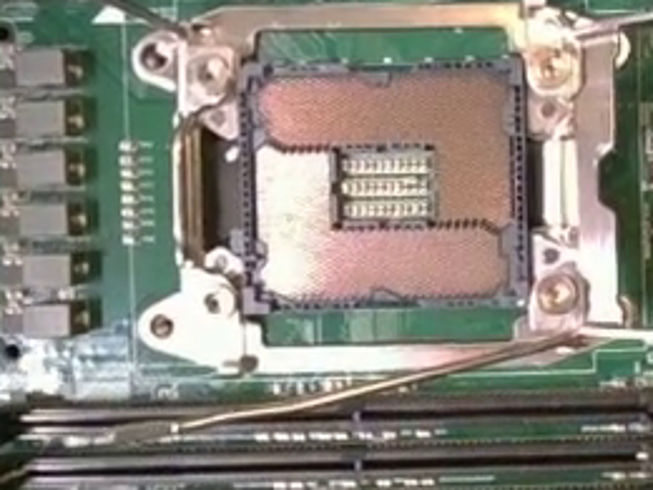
Q1. Where along the depth axis is the processor socket near x=380, y=177, counting from the camera?
A1. approximately 209 mm

Q2. What's the camera's distance to the surface at x=227, y=395?
A2. approximately 215 mm

Q3. If I'm looking through this camera, how far away is the surface at x=606, y=468?
A3. approximately 198 mm

Q4. So how far away from us is the surface at x=357, y=285 in this picture?
A4. approximately 208 mm

Q5. How far does the surface at x=493, y=149 lie from the point of view of this shot?
A5. approximately 204 mm

Q6. distance camera the surface at x=275, y=471
A6. approximately 212 mm

